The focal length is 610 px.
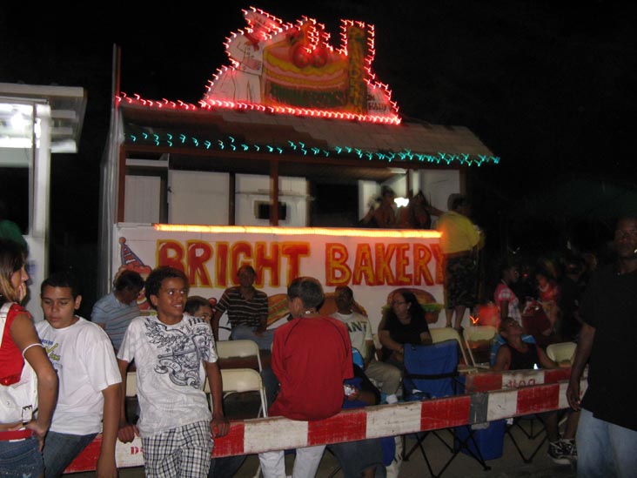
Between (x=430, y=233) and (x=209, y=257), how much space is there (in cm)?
359

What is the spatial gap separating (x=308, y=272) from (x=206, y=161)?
2.58 m

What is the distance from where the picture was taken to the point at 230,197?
10562mm

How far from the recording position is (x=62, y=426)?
10.7 ft

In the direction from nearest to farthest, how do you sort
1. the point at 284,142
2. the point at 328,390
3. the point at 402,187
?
1. the point at 328,390
2. the point at 284,142
3. the point at 402,187

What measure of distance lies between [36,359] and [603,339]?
10.4 feet

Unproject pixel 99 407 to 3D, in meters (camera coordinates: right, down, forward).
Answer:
(-1.20, 0.92, 3.35)

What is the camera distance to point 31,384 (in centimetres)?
266

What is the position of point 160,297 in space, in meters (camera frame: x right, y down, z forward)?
(-0.91, 0.34, 3.53)

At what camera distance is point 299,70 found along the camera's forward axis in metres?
10.3

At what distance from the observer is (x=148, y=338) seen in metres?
3.41

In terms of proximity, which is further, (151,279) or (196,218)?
(196,218)

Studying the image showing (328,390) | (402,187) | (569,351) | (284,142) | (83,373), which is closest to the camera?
(83,373)

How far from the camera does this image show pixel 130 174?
10.6 m

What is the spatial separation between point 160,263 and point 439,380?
4205 millimetres

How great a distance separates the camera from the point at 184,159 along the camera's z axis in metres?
9.99

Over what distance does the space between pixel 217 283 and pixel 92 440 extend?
17.2 ft

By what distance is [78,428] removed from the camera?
3275mm

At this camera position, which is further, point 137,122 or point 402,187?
point 402,187

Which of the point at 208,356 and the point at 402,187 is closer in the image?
the point at 208,356

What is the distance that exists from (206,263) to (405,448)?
12.9 feet

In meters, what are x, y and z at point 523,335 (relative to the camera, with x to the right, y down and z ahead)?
(2.38, 1.12, 7.09)

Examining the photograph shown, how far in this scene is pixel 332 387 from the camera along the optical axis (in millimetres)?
4223
